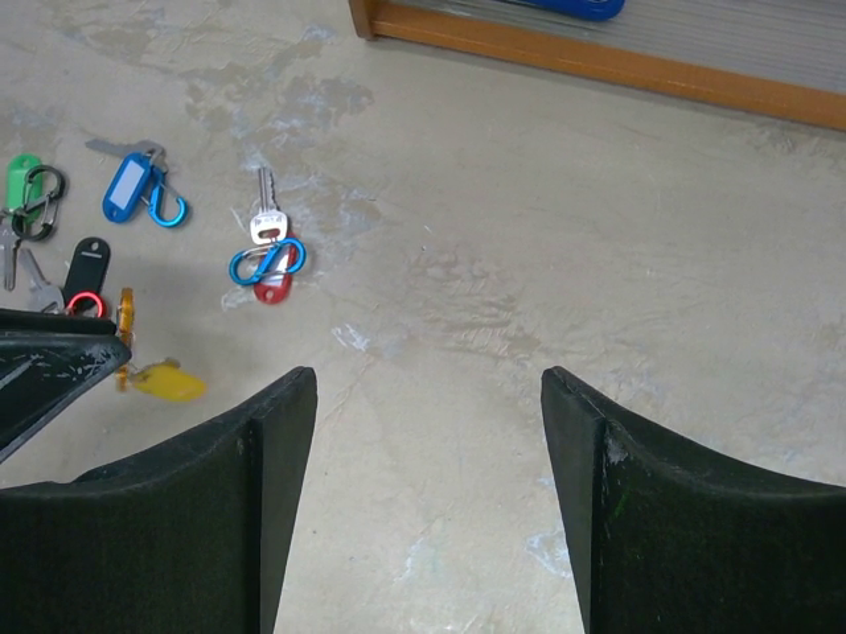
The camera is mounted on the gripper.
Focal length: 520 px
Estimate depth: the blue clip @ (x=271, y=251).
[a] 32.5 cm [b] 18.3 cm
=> [a] 32.5 cm
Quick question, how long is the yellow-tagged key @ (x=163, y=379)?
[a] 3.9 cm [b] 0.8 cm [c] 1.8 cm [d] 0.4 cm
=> [a] 3.9 cm
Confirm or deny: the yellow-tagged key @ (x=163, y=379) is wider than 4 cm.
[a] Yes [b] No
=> [b] No
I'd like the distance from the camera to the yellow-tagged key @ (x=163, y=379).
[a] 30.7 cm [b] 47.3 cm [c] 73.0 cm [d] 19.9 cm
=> [a] 30.7 cm
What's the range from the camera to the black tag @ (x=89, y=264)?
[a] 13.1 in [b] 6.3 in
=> [a] 13.1 in
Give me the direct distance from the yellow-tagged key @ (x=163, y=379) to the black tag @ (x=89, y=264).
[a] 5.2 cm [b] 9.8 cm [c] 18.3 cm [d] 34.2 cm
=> [b] 9.8 cm
